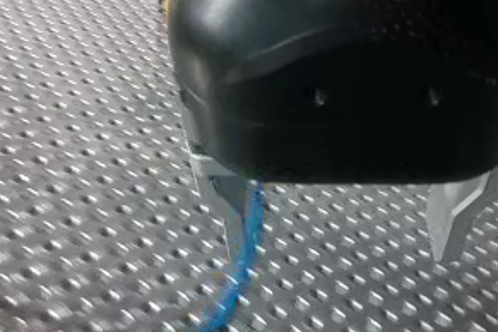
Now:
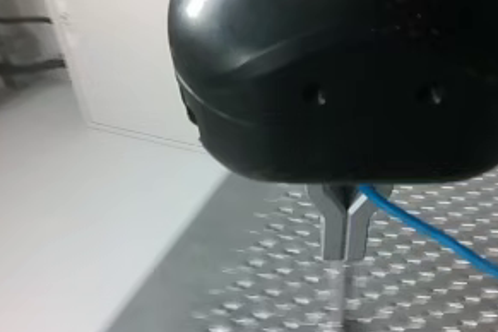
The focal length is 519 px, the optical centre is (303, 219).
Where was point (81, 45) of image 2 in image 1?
out of view
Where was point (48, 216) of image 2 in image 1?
out of view
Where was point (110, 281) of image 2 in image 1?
out of view
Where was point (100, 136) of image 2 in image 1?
out of view
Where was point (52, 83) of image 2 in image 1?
out of view
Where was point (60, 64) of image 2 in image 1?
out of view
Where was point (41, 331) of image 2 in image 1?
out of view
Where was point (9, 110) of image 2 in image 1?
out of view
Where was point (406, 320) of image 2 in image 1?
out of view
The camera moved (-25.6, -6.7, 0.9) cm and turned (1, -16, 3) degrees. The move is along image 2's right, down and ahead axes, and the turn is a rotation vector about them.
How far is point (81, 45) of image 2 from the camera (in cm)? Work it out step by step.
Match in image 1: out of view, so can't triangulate
Depth ≈ 152.7 cm
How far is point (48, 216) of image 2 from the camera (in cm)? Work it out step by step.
Match in image 1: out of view, so can't triangulate
Depth ≈ 142.9 cm
